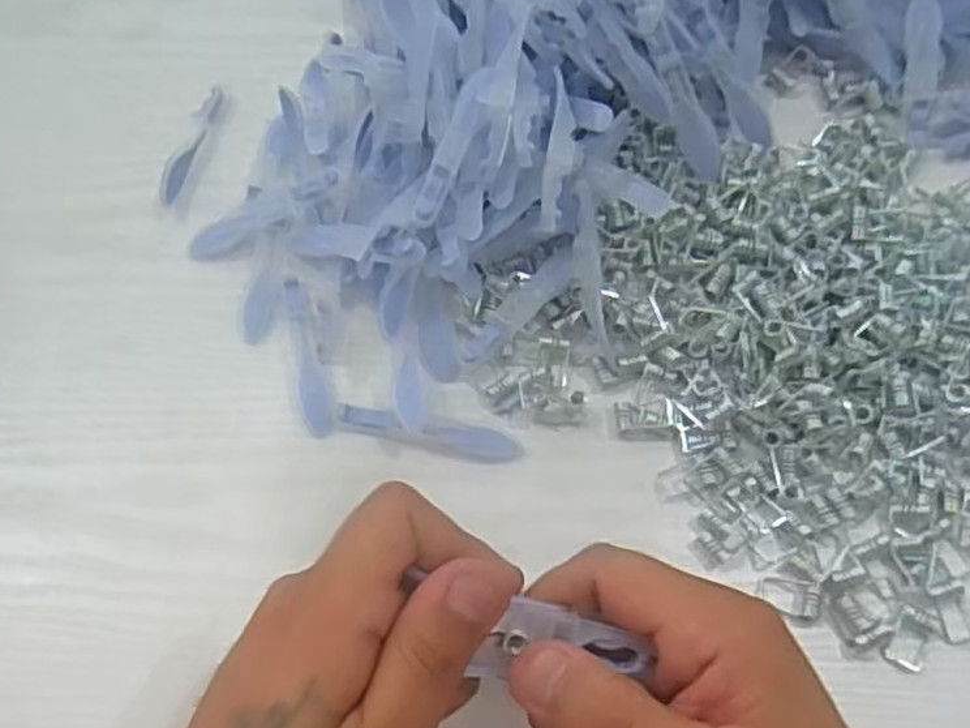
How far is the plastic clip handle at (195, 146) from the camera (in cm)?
41.3
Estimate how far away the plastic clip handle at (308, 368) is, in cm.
36.6
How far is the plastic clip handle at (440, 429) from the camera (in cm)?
34.6
